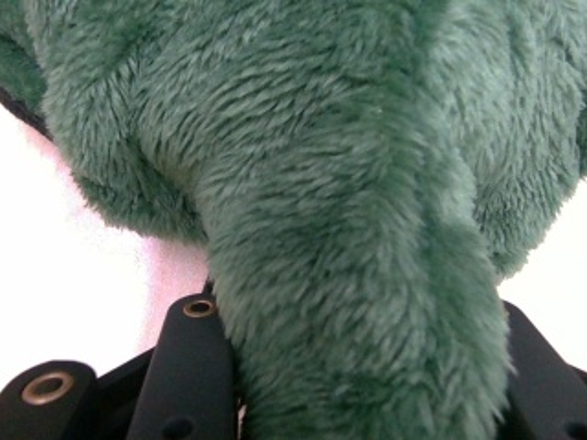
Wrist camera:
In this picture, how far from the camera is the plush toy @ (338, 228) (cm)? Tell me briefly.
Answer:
6.2 cm or so.
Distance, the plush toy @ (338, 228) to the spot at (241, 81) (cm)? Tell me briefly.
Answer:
~2.9 cm
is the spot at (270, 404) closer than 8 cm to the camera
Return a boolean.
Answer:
true
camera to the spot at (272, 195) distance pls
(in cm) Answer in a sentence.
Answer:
It's roughly 6.6 cm from the lens.
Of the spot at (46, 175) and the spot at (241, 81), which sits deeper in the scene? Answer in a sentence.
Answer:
The more distant is the spot at (46, 175).
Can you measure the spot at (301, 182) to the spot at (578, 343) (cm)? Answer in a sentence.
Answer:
It's about 10.6 cm.
